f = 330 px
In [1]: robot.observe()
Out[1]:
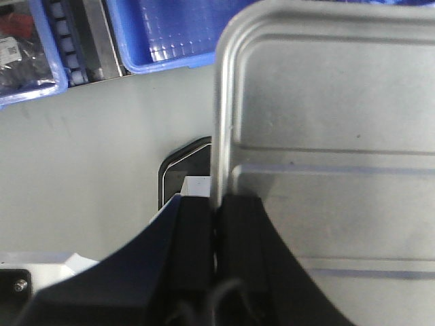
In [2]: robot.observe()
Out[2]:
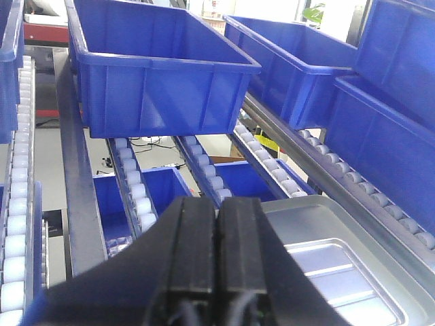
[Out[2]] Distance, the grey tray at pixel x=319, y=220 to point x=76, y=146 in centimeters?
43.9cm
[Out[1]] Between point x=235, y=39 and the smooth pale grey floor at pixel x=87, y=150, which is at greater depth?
the smooth pale grey floor at pixel x=87, y=150
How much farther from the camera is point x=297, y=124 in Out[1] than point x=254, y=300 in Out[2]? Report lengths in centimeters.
4.9cm
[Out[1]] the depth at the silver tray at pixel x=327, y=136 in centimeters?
11.9cm
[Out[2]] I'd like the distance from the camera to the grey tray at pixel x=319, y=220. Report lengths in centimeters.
53.1cm
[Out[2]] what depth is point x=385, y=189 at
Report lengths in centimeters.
66.8cm
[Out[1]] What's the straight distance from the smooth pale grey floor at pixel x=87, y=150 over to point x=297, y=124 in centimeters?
99.4cm
